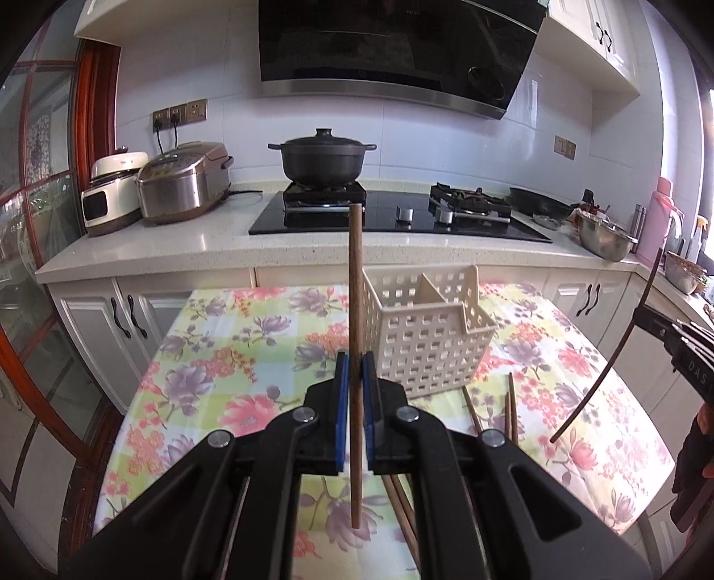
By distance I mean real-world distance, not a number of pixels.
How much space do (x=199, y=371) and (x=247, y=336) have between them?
102mm

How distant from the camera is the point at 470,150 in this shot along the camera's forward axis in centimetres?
97.4

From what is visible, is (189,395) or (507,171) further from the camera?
(507,171)

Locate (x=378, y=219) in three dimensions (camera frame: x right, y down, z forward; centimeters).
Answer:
(5.4, -17.5, 63.6)

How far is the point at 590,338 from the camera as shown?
850mm

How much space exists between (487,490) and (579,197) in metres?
1.739

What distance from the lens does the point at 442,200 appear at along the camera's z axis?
31.08 inches

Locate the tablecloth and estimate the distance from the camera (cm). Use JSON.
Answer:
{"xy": [223, 366], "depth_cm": 35.5}

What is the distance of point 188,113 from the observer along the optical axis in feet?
2.441

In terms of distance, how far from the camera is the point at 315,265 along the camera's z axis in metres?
0.529

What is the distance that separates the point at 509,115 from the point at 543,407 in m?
1.189

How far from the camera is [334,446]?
6.6cm

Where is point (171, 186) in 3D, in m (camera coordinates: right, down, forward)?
(-0.484, -0.281, 0.565)

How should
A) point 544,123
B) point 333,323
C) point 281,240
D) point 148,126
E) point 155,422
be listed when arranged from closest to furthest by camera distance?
point 155,422
point 333,323
point 281,240
point 148,126
point 544,123

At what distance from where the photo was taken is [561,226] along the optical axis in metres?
0.867

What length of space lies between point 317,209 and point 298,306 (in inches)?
11.72

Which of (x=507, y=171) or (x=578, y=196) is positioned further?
(x=578, y=196)

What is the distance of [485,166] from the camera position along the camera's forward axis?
101.4cm
